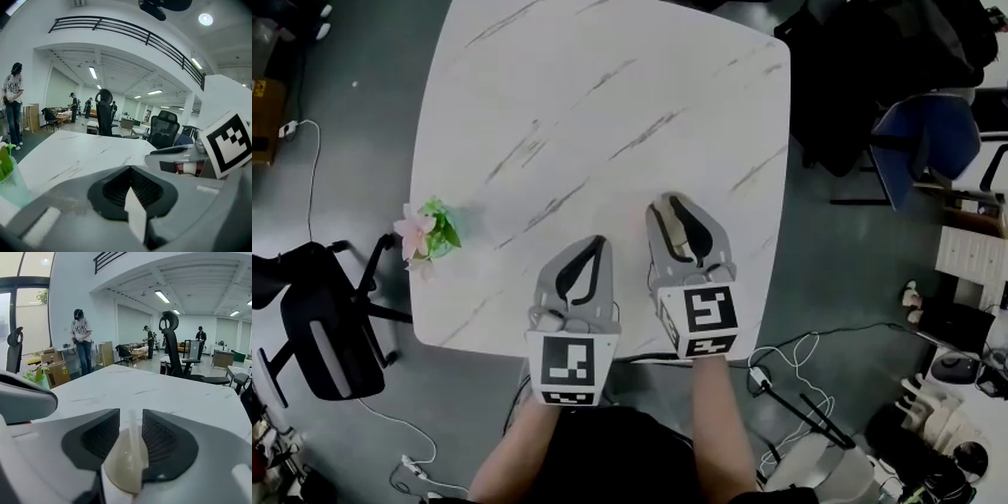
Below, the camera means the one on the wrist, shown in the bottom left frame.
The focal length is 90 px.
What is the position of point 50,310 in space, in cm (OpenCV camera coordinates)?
(-193.8, -160.7, 168.3)

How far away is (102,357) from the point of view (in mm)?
2896

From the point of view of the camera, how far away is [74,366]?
2.580 meters

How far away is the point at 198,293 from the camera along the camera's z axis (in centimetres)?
188.8

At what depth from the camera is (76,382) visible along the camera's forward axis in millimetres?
449

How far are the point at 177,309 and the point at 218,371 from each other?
11.714ft

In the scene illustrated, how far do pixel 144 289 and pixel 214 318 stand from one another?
12.551ft

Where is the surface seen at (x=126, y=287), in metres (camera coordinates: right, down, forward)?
(-0.039, -2.972, 2.300)

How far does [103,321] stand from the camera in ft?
9.436

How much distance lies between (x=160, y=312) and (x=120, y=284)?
3.727 m

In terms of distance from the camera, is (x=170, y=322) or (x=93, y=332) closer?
(x=170, y=322)

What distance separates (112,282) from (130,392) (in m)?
2.801

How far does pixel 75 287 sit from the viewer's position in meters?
1.782

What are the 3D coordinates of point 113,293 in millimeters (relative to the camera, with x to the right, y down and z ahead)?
(-511, -3064, 2667)

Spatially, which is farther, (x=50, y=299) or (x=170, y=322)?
(x=50, y=299)

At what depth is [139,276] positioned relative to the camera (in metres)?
1.644

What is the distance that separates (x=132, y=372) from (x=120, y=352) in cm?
308.4

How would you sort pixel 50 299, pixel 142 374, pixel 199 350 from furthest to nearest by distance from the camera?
1. pixel 199 350
2. pixel 50 299
3. pixel 142 374

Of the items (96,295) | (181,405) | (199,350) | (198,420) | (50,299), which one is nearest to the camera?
(198,420)

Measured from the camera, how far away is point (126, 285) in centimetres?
216.6

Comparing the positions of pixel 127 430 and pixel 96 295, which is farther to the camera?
pixel 96 295

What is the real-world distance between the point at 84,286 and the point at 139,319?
117.99 inches

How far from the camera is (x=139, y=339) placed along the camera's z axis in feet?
15.397
